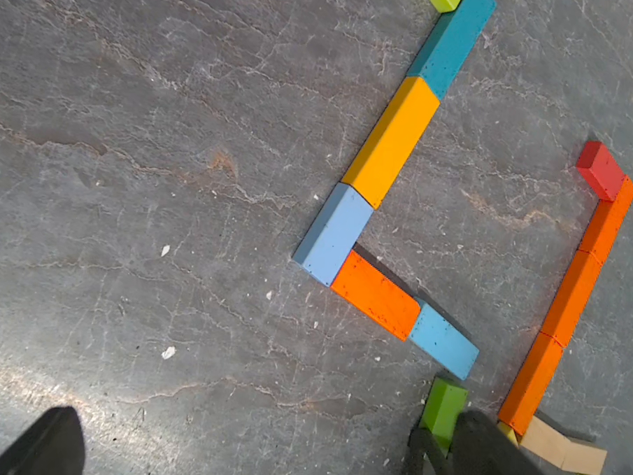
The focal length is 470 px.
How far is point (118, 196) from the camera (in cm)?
25.7
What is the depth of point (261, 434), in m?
0.322
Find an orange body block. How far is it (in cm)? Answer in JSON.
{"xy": [376, 296], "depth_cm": 33.9}
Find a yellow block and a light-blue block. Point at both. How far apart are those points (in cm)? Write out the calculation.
Yellow block: pixel (390, 144), depth ≈ 32.7 cm
Light-blue block: pixel (343, 217), depth ≈ 31.5 cm
Gap in the image plane ≈ 5.8 cm
Depth gap = 32.7 - 31.5 = 1.2 cm
Total distance = √(gap in the image plane² + depth gap²) = √(5.8² + 1.2²) = 5.9 cm
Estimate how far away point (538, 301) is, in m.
0.463
